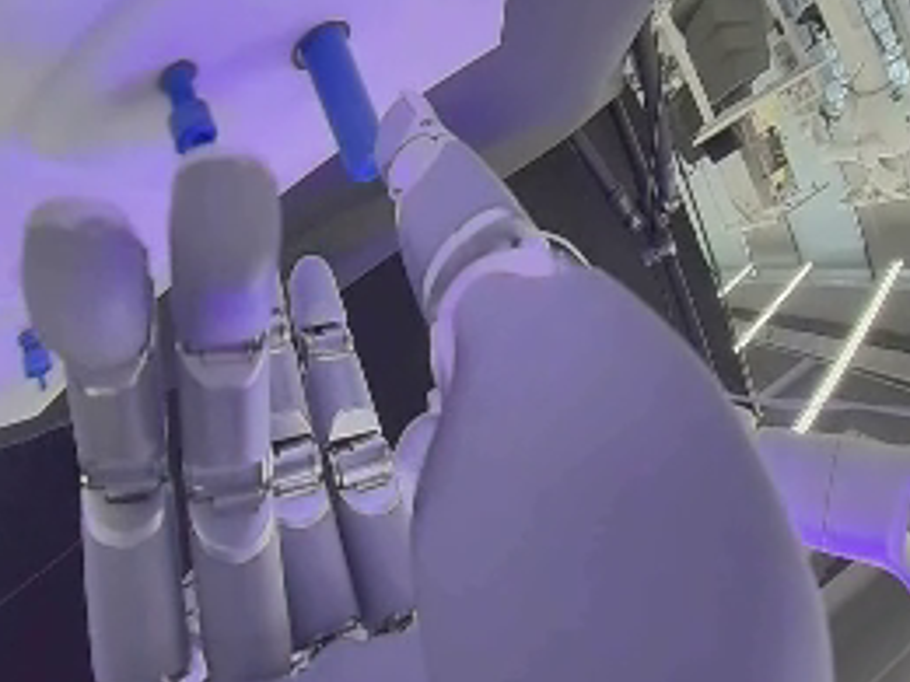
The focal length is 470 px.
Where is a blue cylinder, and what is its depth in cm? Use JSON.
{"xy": [327, 61], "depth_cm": 14.0}
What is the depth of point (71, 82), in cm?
9.3
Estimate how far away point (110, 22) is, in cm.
8.7
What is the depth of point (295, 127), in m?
0.20
